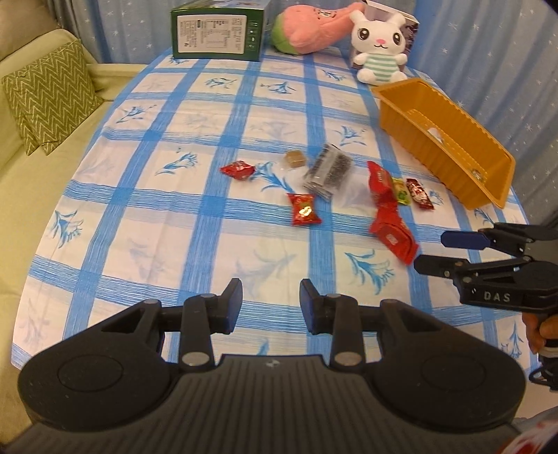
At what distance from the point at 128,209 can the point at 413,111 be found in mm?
542

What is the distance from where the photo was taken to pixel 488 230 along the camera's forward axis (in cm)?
19.3

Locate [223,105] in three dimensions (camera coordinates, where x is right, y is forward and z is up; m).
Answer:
(-0.080, 0.385, 0.186)

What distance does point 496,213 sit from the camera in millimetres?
334

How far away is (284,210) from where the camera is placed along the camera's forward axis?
0.29 metres

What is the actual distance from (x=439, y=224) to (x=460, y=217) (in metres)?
0.06

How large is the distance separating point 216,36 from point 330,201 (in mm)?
438

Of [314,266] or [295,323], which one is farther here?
[314,266]

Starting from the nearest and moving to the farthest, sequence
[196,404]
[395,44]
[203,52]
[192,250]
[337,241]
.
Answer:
[196,404] < [192,250] < [337,241] < [395,44] < [203,52]

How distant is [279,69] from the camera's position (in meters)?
0.48

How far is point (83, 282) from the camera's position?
8.30 inches

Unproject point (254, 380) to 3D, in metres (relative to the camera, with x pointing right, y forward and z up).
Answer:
(-0.004, 0.053, -0.037)

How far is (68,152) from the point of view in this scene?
0.74 meters

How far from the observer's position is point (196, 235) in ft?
0.85

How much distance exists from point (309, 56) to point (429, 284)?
57.6 cm

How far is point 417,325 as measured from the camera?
0.247 ft

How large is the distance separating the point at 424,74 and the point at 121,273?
0.95m

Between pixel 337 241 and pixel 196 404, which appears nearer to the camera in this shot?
pixel 196 404

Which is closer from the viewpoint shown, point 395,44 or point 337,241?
point 337,241

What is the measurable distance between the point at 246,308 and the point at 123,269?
5.03 inches

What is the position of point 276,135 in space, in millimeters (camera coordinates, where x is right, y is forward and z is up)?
(5, 357, 121)

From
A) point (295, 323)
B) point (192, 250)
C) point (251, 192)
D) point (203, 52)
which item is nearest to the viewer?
point (295, 323)

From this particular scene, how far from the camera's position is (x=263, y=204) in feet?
0.95
